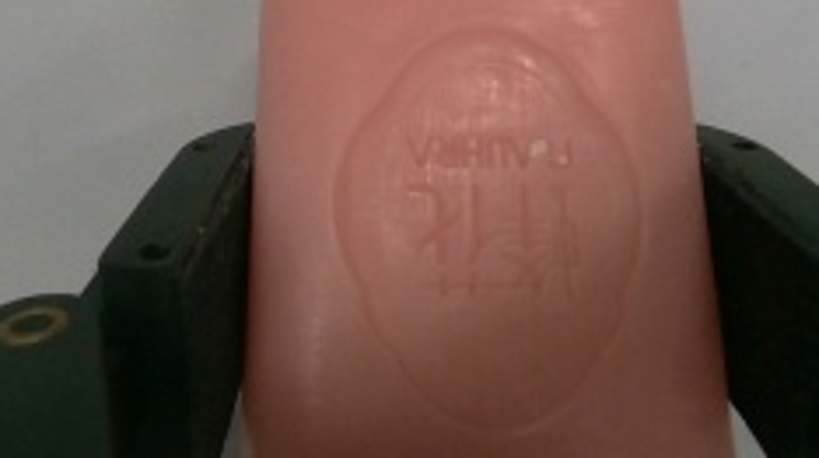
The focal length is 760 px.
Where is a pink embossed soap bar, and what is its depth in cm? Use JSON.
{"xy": [488, 407], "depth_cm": 6.8}
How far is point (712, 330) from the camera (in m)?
0.07
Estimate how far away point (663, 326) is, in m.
0.07
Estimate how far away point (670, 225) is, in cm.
7.4
